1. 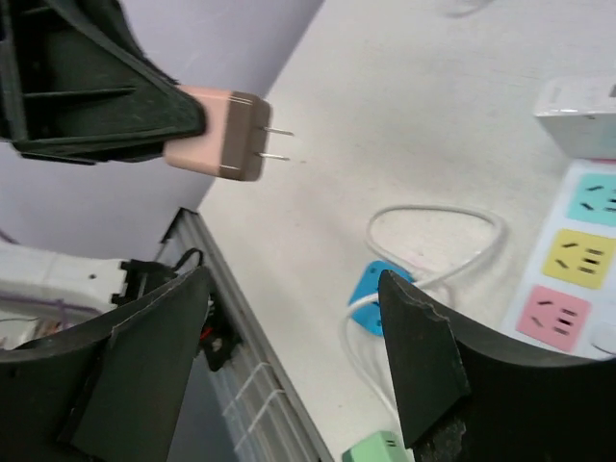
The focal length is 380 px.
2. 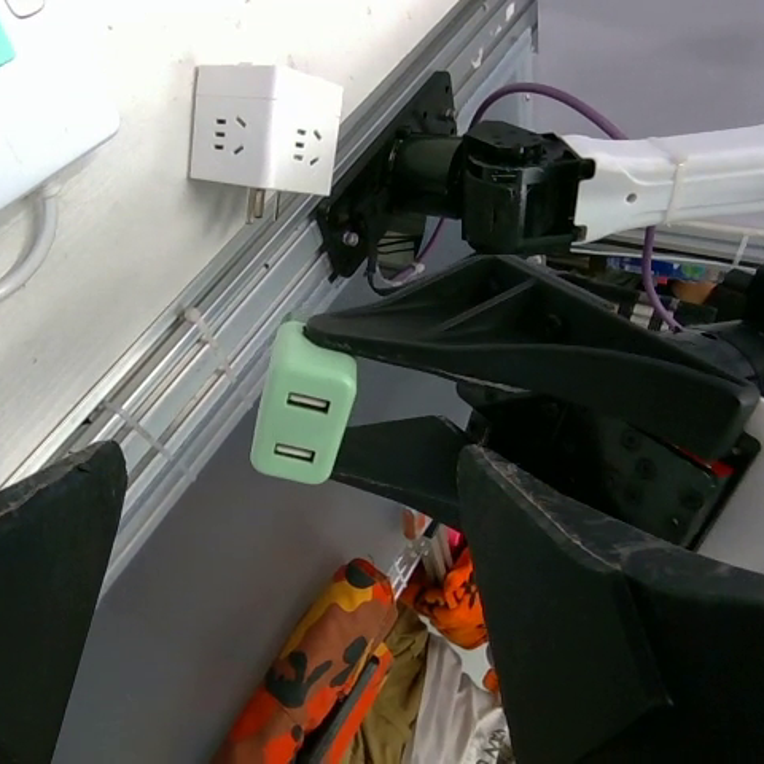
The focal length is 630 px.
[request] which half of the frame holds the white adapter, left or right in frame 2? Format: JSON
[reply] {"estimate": "left"}
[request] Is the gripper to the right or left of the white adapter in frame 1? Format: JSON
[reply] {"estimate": "left"}
